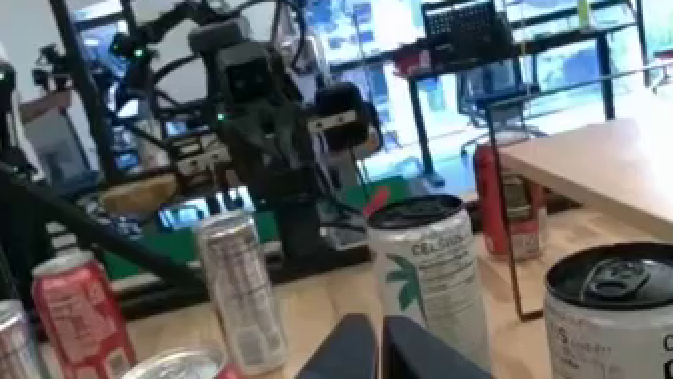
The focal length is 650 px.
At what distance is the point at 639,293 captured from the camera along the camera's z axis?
0.684 feet

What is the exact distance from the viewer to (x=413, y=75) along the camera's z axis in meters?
3.726

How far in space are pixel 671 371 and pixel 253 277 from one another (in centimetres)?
36.2

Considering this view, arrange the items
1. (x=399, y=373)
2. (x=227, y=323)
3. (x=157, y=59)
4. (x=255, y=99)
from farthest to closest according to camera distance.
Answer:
(x=157, y=59) → (x=255, y=99) → (x=227, y=323) → (x=399, y=373)

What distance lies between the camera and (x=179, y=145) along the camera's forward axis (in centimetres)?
59.1

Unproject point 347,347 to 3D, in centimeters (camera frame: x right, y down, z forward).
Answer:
(0.2, 2.2, 8.9)

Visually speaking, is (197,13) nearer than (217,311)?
No

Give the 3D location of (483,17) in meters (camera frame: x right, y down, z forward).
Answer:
(0.814, -0.948, 3.685)

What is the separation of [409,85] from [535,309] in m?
3.361

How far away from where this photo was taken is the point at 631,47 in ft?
13.870

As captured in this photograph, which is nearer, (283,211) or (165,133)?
(165,133)

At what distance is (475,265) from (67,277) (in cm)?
36.9

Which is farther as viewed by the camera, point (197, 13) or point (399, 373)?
point (197, 13)

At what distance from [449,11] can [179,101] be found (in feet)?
10.818

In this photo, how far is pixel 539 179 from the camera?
16.58 inches

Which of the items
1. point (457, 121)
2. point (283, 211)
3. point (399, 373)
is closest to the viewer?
point (399, 373)

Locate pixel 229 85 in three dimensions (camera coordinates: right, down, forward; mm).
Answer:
(-95, -91, 578)

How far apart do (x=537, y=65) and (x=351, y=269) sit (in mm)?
3609

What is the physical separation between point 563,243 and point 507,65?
3.352 m

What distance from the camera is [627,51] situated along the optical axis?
13.892ft

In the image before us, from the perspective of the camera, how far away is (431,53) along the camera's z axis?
3731 mm

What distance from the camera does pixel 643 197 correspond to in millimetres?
315

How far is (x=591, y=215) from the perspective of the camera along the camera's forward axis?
2.149 feet
